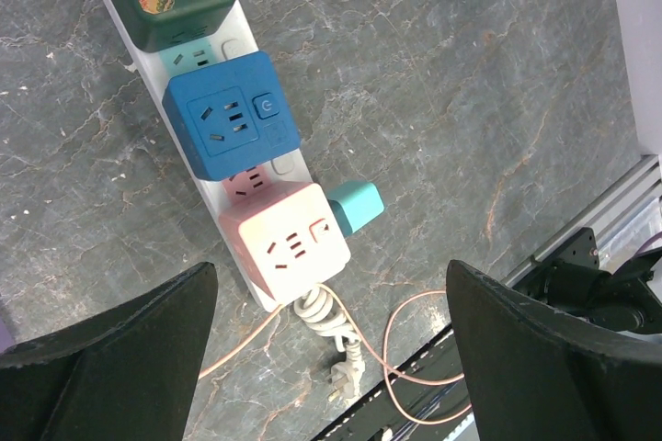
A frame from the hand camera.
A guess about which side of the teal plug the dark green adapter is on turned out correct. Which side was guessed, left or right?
left

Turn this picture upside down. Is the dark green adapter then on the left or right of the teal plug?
right

